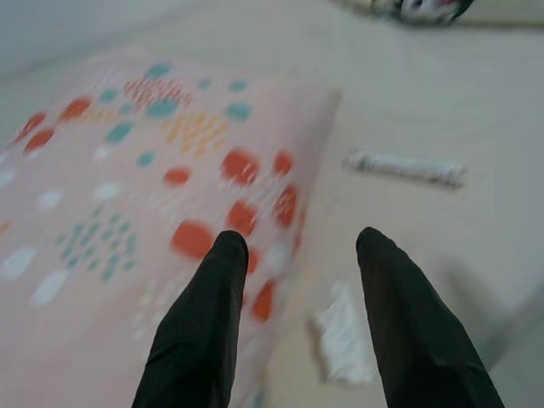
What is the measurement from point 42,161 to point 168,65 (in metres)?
0.17

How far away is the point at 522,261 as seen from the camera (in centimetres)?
35.8

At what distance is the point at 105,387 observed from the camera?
0.20 meters

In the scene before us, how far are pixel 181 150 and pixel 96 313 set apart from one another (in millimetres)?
142

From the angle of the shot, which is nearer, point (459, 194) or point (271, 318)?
point (271, 318)

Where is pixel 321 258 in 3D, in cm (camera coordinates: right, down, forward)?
(5.4, 5.7, 38.4)

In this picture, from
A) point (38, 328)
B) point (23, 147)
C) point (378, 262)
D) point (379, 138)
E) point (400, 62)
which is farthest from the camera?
point (400, 62)

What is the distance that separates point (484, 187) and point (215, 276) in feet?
1.41

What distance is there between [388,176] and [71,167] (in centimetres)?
34.5

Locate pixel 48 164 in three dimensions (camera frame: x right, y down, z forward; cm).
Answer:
(-18.5, -3.6, 29.3)

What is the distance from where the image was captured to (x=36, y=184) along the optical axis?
0.922ft

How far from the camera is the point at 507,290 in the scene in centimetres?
34.4

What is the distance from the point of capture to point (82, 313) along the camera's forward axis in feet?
0.72

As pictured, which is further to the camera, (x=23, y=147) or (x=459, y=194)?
(x=459, y=194)

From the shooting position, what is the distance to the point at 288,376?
0.32 metres

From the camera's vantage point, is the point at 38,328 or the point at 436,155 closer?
the point at 38,328

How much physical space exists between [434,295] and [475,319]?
0.32m

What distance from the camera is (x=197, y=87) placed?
359 mm

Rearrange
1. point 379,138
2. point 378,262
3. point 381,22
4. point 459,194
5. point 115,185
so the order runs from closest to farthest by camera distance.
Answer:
point 378,262
point 115,185
point 459,194
point 379,138
point 381,22

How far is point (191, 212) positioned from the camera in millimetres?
268

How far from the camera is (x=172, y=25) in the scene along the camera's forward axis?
80.4 cm

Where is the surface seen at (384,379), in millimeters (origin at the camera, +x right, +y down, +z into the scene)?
(25, 38, 78)

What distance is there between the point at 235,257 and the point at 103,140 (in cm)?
26.3
